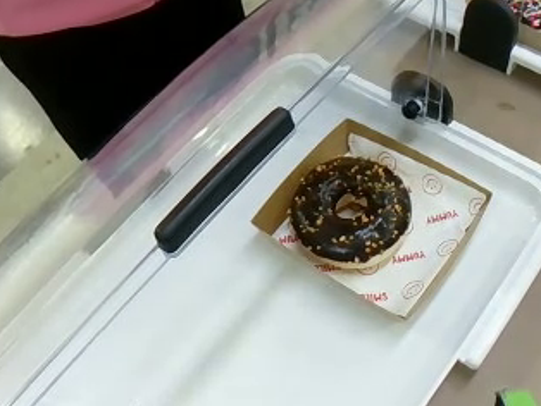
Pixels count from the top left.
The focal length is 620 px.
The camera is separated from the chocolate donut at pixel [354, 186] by 0.489 meters.
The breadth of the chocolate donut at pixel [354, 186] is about 0.092 meters.
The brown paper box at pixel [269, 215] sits 0.483 meters from the camera.
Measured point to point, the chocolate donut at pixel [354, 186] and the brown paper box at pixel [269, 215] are 0.070 meters apart.
